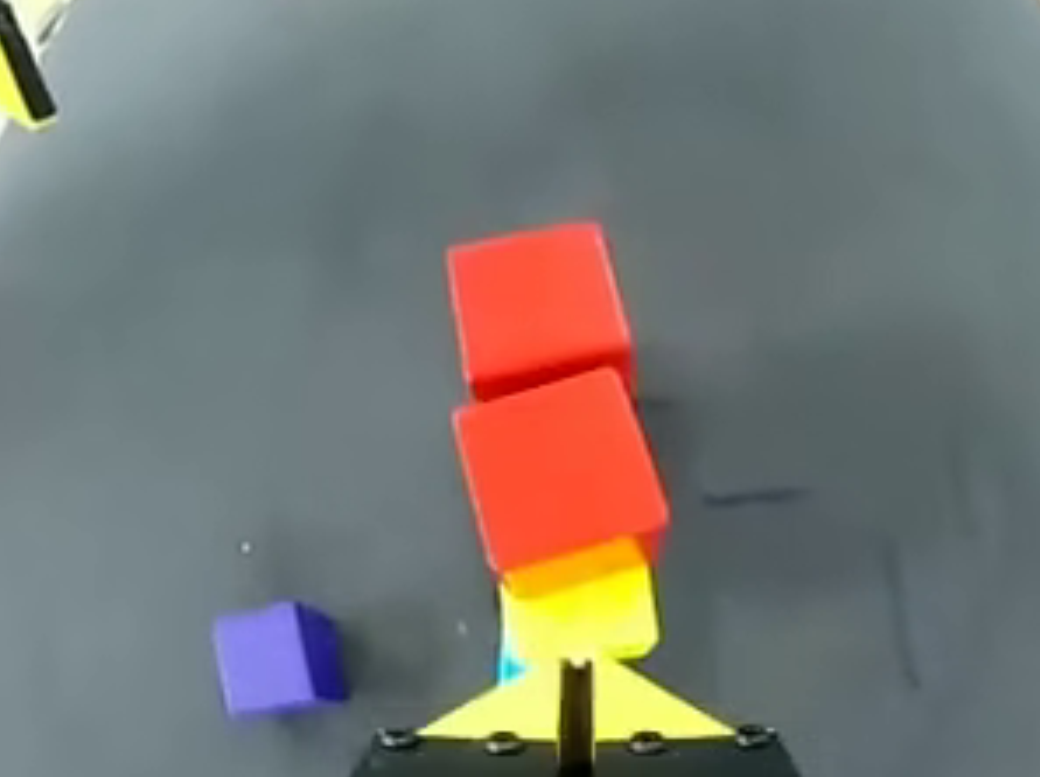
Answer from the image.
How wide do my fingers need to spread to hold the small red cube at pixel [562, 481]? [centimeters] Roughly is fine.
3 centimeters

farther from camera: the purple cube at pixel [274, 649] or the small red cube at pixel [562, 481]?
A) the small red cube
B) the purple cube
B

